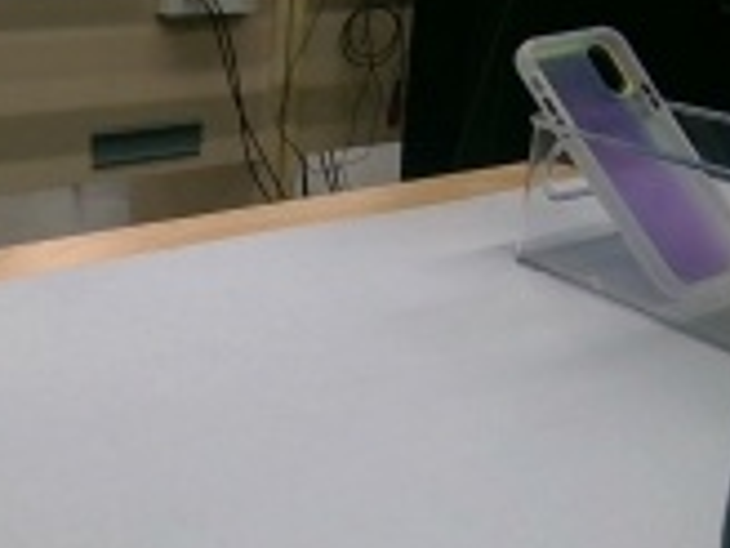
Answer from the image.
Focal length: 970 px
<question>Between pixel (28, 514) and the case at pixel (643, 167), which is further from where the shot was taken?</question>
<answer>case at pixel (643, 167)</answer>
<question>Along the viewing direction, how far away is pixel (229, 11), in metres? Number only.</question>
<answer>1.628</answer>
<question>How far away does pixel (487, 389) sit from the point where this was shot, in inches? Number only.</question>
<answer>14.9</answer>
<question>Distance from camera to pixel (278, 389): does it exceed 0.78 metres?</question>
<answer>Nope</answer>
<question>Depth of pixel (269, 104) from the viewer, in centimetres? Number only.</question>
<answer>175.6</answer>
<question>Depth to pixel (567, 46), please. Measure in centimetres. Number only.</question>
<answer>52.5</answer>
